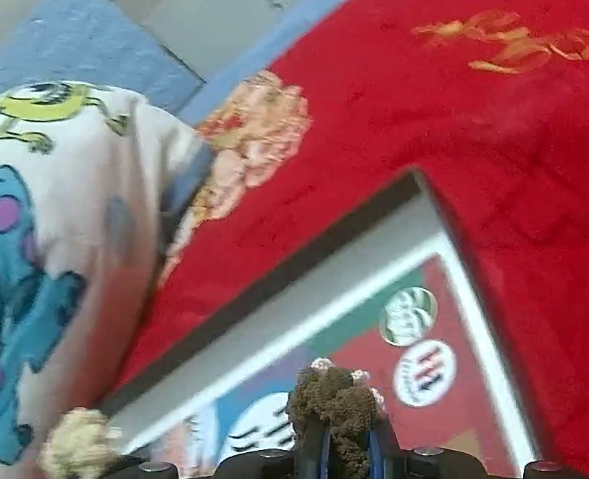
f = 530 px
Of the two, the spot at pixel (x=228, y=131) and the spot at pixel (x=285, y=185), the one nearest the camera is the spot at pixel (x=285, y=185).
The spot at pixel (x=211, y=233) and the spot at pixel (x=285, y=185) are 9.8 cm apart.
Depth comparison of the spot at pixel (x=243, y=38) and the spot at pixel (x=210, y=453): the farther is the spot at pixel (x=243, y=38).
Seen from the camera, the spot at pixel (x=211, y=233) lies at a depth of 48.4 cm.
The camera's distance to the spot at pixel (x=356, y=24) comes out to 56.8 cm.
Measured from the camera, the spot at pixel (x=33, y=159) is 45.0 cm away.
